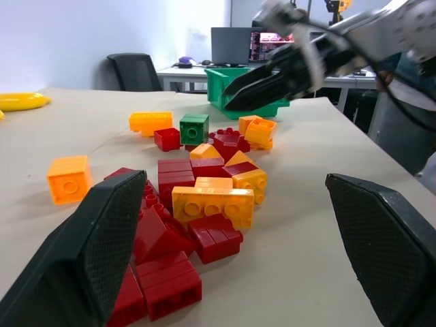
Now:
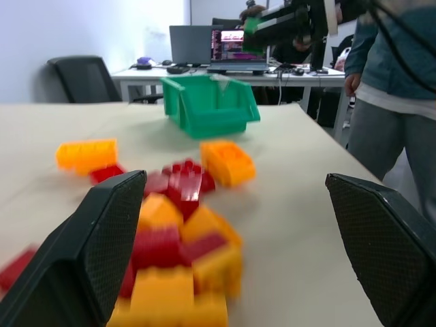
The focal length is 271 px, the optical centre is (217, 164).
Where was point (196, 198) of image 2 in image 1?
[235, 146]
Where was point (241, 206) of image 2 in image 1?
[269, 162]
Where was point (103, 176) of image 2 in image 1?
[164, 134]
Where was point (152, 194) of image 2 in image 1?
[202, 144]
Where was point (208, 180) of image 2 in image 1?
[244, 142]
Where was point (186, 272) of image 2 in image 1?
[230, 177]
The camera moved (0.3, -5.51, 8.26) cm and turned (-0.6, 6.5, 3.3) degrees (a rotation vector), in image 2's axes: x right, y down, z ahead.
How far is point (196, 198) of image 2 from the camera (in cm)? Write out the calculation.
Same point in image 1: (235, 146)
Lens distortion: small
With the camera's turn undone = (235, 146) rotated by (0.6, -6.5, -3.3) degrees = (203, 143)
Parallax in y = 143 - 198 = -55 px
Pixels from centre = 143 - 164 = -21 px
Depth = (focal length * move down - pixels from centre * move ahead) / parallax = (271 * (-5.51) - (-21) * 8.26) / (-55) = (-1493.21 - (-173.46)) / (-55) = -1319.75 / (-55) = 24.0 cm
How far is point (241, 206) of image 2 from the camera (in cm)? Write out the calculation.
Same point in image 1: (269, 162)
Lens distortion: small
With the camera's turn undone = (269, 162) rotated by (0.6, -6.5, -3.3) degrees = (237, 157)
Parallax in y = 157 - 206 = -49 px
Pixels from centre = 157 - 164 = -7 px
Depth = (focal length * move down - pixels from centre * move ahead) / parallax = (271 * (-5.51) - (-7) * 8.26) / (-49) = (-1493.21 - (-57.82)) / (-49) = -1435.39 / (-49) = 29.3 cm
